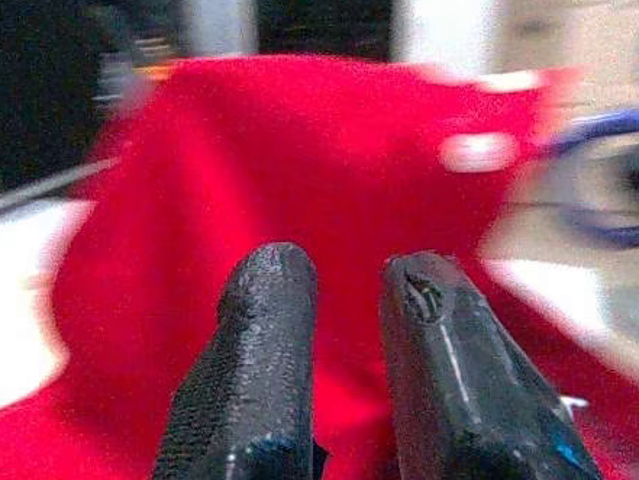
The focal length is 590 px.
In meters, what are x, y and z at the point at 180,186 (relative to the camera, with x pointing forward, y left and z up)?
(0.244, 0.058, 0.022)

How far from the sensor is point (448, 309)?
0.07 metres

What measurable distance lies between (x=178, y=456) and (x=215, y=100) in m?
0.20

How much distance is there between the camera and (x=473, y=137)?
0.18 m

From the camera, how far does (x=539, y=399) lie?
6.2 cm

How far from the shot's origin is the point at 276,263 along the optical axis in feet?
0.27

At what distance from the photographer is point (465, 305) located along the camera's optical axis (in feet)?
0.24

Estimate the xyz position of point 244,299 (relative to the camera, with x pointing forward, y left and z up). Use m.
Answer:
(0.074, 0.010, -0.007)

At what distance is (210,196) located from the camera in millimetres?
240

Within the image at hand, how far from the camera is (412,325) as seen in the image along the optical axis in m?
0.07

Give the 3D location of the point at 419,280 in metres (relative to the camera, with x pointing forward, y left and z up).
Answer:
(0.079, -0.013, -0.005)

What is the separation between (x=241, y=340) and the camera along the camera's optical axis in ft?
0.22

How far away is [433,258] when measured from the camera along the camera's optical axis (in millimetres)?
86
